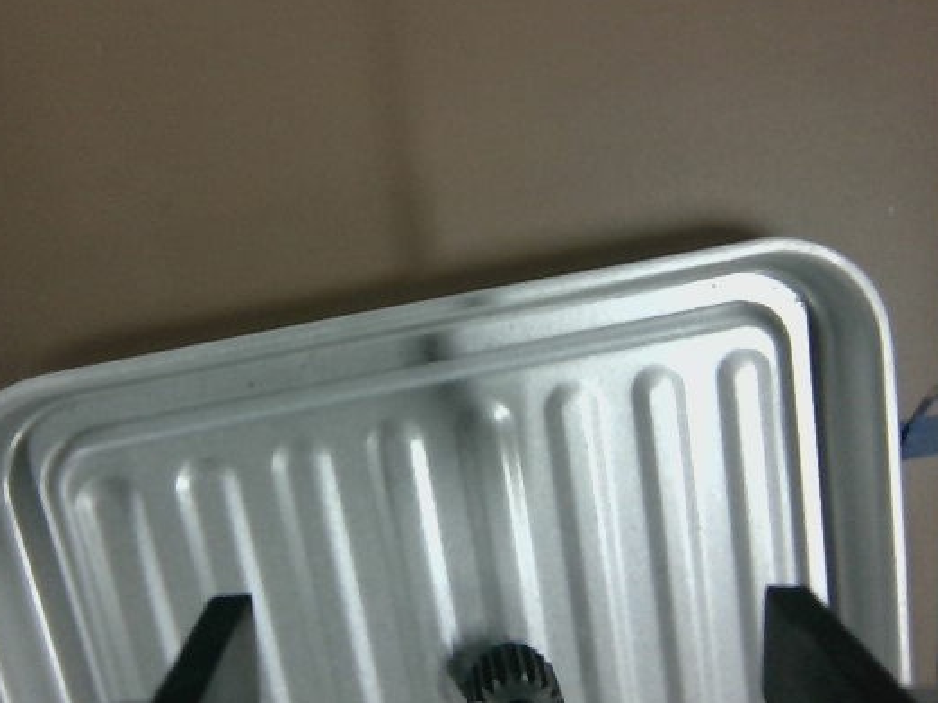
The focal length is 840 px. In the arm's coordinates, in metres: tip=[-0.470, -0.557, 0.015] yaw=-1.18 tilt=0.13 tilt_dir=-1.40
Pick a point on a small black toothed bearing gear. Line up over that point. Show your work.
Small black toothed bearing gear: at (513, 689)
Spot straight below the gripper: (481, 553)
Gap right in the image ≈ 0.005 m
Gap up in the image ≈ -0.031 m
Image right, in the arm's axes = (cos(yaw), sin(yaw)) = (cos(-1.18), sin(-1.18)) = (0.381, -0.925)
Image up, in the arm's axes = (-sin(yaw), cos(yaw)) = (0.925, 0.381)
Move = gap right * image right + gap up * image up = 0.005 * (0.381, -0.925) + (-0.031) * (0.925, 0.381) = (-0.027, -0.016) m
Goal = tip + move = (-0.470, -0.557) + (-0.027, -0.016) = (-0.497, -0.573) m
Length of the move = sqrt((-0.027)^2 + (-0.016)^2) = 0.031 m
Lined up to begin with (within 0.02 m)? 0.031 >= 0.02, so no
